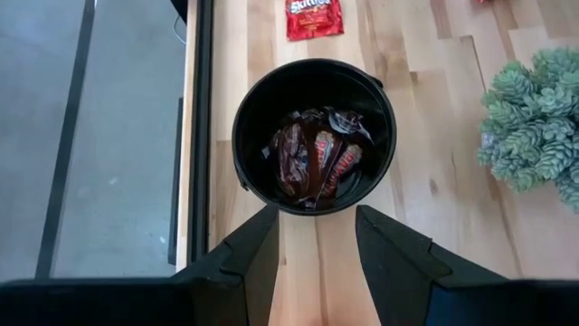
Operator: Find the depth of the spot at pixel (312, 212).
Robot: 0.241 m.
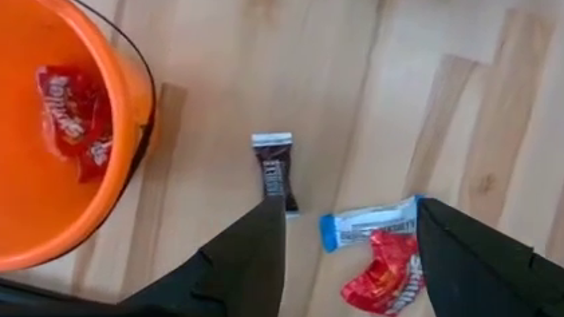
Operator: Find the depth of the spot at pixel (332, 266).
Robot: 0.377 m.
